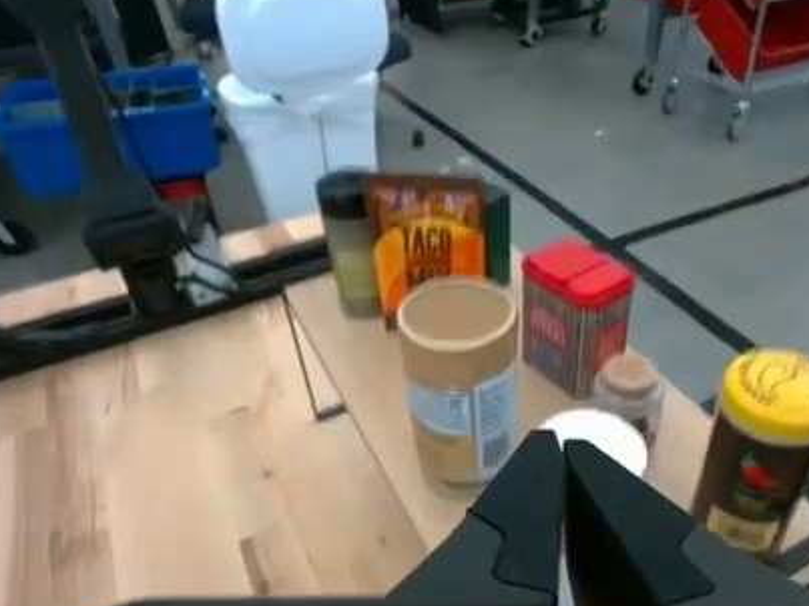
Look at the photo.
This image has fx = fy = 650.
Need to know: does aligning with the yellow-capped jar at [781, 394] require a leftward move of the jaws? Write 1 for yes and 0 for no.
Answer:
0
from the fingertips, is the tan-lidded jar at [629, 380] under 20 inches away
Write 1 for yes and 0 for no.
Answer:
1
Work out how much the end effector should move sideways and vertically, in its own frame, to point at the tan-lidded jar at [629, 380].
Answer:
You'd move 5.9 centimeters right and 8.3 centimeters down.
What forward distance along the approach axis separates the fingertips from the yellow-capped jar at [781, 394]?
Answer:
15.5 centimeters more.
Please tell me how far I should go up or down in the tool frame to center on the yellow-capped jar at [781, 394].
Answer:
Shift 5.7 centimeters down.
